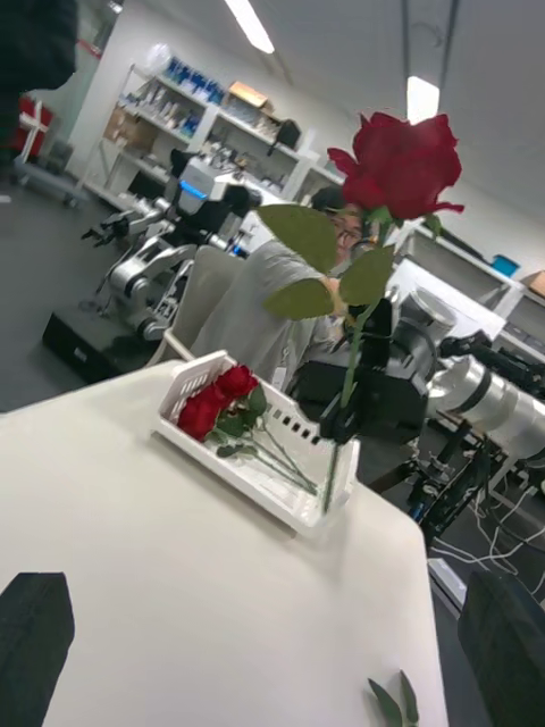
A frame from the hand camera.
Q: The surface at (198, 542) or the surface at (23, 495): which one is nearer the camera? Format: JSON
A: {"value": "surface at (23, 495)"}
Q: The surface at (168, 128) or the surface at (385, 663): which one is nearer the camera? Format: JSON
A: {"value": "surface at (385, 663)"}
Q: The surface at (220, 240) or the surface at (336, 620): which one is nearer the camera? Format: JSON
A: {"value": "surface at (336, 620)"}
